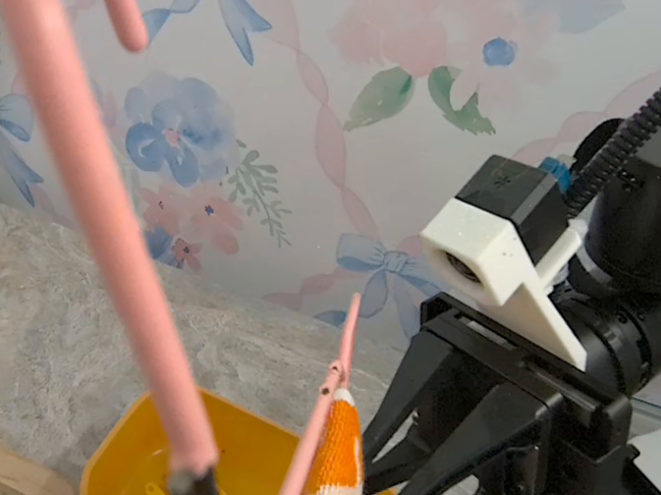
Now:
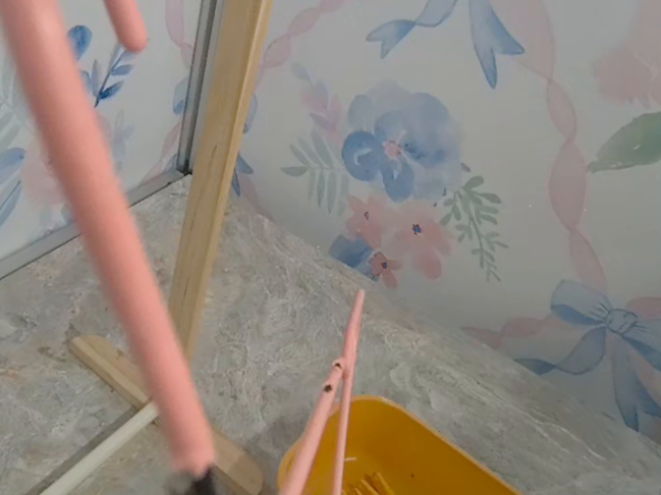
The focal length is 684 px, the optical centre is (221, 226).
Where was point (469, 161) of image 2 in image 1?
[242, 137]
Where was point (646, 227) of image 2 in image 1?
[401, 173]
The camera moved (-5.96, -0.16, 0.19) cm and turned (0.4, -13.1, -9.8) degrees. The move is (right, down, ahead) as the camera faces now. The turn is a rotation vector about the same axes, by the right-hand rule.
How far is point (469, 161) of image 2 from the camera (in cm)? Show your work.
Same point in image 1: (242, 137)
Lens distortion: small
Without the rotation = (242, 137) rotated by (-0.4, 13.1, 9.8) degrees = (417, 157)
Disparity in x = 417 - 469 = -52 px
Pixels from centre = 417 - 221 = 196 px
Depth = (focal length * move right - pixels from centre * move ahead) / disparity = (684 * (-5.96) - 196 * 0.19) / (-52) = (-4076.64 - 37.24) / (-52) = -4113.88 / (-52) = 79.1 cm
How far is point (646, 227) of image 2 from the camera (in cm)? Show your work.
Same point in image 1: (401, 173)
Lens distortion: small
Without the rotation = (401, 173) rotated by (-0.4, 13.1, 9.8) degrees = (588, 222)
Disparity in x = 588 - 646 = -58 px
Pixels from centre = 588 - 221 = 367 px
Depth = (focal length * move right - pixels from centre * move ahead) / disparity = (684 * (-5.96) - 367 * 0.19) / (-58) = (-4076.64 - 69.73) / (-58) = -4146.37 / (-58) = 71.5 cm
